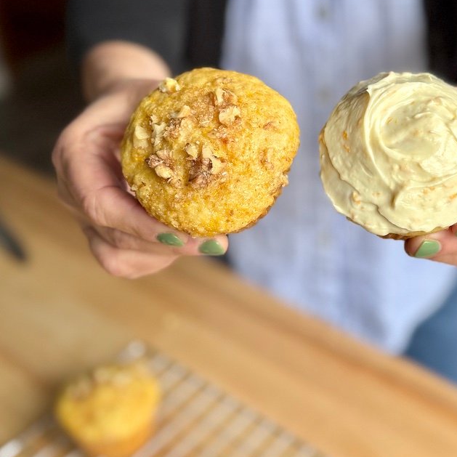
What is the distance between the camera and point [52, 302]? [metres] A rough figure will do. Close to 0.61 m.
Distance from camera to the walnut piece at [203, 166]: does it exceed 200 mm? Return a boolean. true
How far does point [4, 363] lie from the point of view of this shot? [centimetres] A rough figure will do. Maybe 56 cm.
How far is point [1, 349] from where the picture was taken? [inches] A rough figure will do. Point [1, 349] sits about 22 in away.
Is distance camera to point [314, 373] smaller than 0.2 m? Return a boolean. false
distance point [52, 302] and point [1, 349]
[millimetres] About 49 mm, straight-line.
